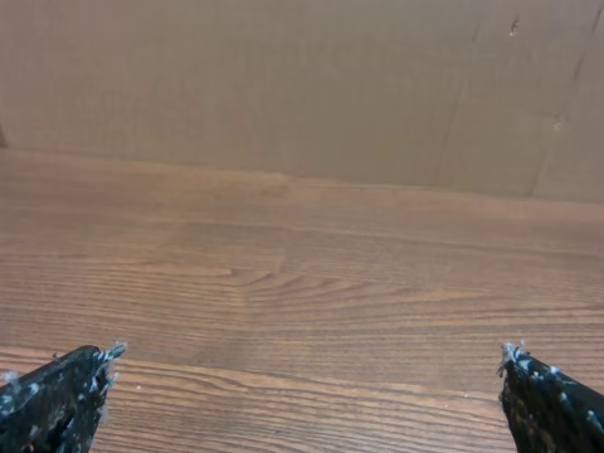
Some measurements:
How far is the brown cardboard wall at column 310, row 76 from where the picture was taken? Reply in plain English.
Somewhere near 55.1 cm.

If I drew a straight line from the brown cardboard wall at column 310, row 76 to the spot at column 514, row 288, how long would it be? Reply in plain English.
About 36.4 cm, straight-line.

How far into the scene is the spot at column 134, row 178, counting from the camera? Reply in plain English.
It's roughly 57.8 cm from the lens.

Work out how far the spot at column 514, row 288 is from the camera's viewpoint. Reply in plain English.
Its depth is about 40.5 cm.

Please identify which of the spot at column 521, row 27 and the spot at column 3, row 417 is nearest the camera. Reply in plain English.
The spot at column 3, row 417 sits closer.

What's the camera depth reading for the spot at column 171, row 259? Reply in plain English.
I'd say 41.6 cm.

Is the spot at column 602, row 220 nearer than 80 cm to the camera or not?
yes

